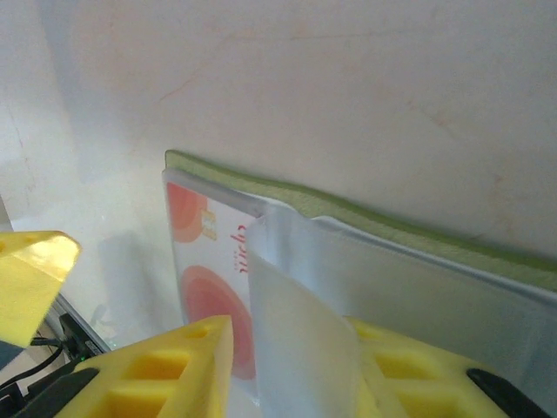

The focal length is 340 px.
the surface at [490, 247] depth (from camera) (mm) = 77
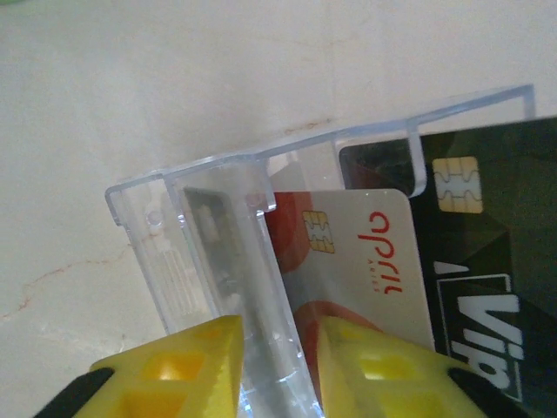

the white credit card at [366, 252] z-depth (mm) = 77
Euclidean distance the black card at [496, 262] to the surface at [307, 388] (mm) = 76
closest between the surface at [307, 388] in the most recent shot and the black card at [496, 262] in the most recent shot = black card at [496, 262] in the most recent shot
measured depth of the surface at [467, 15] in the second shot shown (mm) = 153
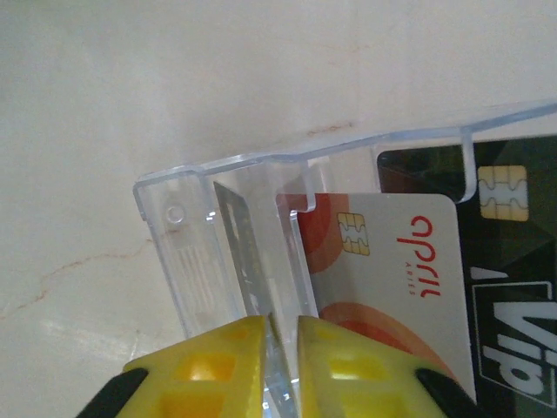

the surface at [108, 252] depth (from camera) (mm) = 148
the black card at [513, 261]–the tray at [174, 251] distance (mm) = 126
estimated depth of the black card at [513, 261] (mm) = 69
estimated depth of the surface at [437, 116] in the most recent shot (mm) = 160
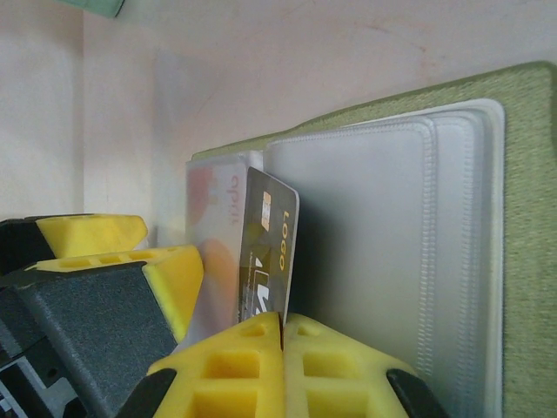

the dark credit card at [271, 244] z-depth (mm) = 99
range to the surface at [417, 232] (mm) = 74
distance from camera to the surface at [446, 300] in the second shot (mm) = 76
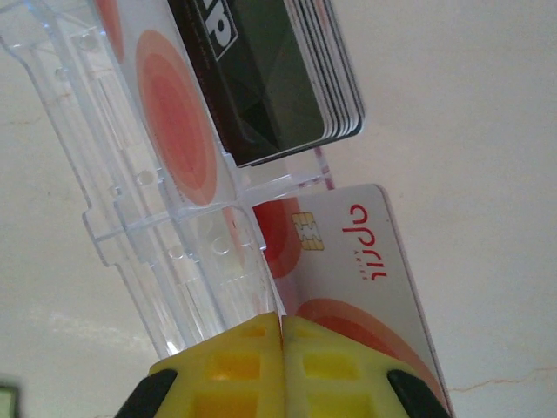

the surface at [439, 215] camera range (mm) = 191
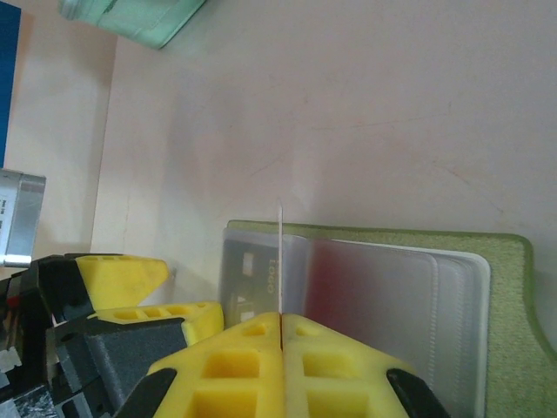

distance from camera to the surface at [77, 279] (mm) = 231
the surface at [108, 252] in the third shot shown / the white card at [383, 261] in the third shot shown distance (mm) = 119
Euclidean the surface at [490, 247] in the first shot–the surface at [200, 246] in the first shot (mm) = 101
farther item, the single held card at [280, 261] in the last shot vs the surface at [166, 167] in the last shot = surface at [166, 167] in the last shot
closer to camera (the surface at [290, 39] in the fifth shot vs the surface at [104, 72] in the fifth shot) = surface at [290, 39] in the fifth shot
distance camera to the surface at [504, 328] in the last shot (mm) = 89
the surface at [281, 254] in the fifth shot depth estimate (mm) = 109
